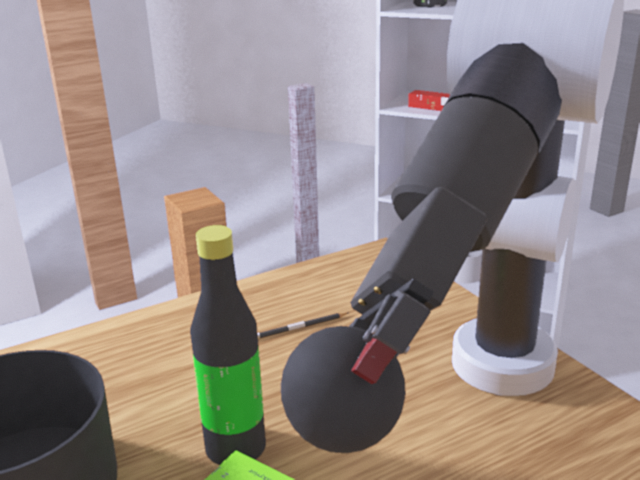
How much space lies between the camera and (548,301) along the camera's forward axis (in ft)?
6.56

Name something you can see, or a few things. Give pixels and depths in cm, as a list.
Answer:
- pencil (300,325): 88.3 cm

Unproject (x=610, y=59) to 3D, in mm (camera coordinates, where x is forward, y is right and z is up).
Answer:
(453, 184, 114)

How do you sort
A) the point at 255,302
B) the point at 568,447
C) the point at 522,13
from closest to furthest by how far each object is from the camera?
the point at 522,13 < the point at 568,447 < the point at 255,302

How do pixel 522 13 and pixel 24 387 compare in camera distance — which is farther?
pixel 24 387

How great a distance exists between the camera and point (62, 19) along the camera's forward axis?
2105mm

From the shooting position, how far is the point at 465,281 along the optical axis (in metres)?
2.10

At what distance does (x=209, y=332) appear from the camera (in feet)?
2.02

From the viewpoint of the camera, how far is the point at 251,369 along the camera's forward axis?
2.105 ft

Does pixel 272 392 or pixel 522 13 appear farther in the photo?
pixel 272 392

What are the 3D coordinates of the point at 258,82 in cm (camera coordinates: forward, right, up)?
(418.8, -35.9, 92.0)

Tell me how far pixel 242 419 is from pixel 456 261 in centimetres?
35.6

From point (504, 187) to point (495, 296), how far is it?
0.35 meters

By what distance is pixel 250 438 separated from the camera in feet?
2.20

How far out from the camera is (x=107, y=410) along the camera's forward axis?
0.64m

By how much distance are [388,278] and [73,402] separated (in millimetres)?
467

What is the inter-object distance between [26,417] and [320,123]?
3521 mm

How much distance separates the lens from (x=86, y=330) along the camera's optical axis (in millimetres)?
895
